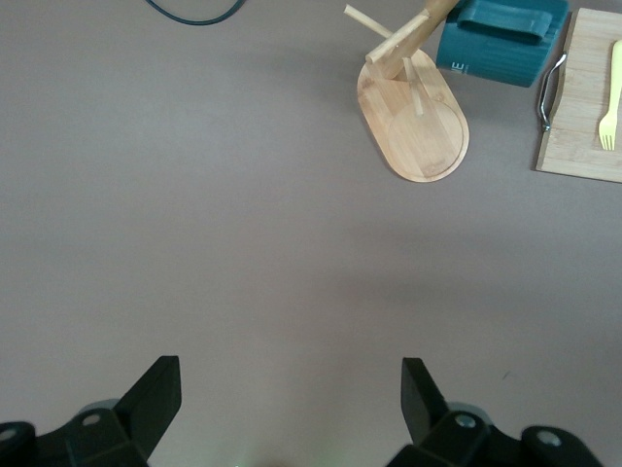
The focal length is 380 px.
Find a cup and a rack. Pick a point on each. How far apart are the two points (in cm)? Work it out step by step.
Cup: at (501, 40), depth ≈ 34.7 cm
Rack: at (417, 126), depth ≈ 58.8 cm
Difference across the image ≈ 1.7 cm
Depth difference = 58.8 − 34.7 = 24.1 cm
Distance = √(difference across the image² + depth difference²) = √(1.7² + 24.1²) = 24.2 cm
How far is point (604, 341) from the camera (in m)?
0.659
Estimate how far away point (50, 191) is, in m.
0.611
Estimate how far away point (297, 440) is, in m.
0.687
